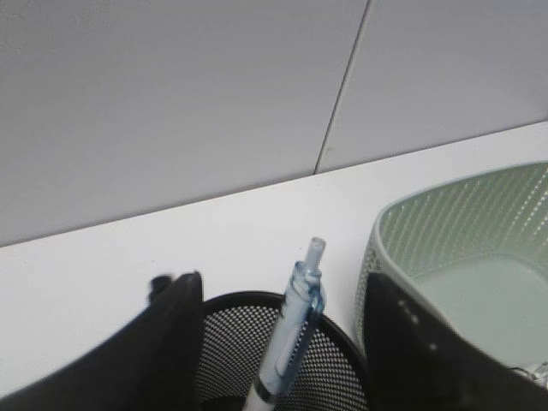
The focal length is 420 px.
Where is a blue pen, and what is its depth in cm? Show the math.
Location: (295, 339)
Edges: (276, 322), (313, 336)
Size in the image = sqrt((313 - 276)^2 + (336 - 322)^2) = 40 px
Actual size: about 1.5 cm
Distance = focal length * actual size / size in the image = 420 * 1.5 / 40 = 15.8 cm
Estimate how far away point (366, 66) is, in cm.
33.3
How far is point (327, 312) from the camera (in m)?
0.28
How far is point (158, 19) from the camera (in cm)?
23.0
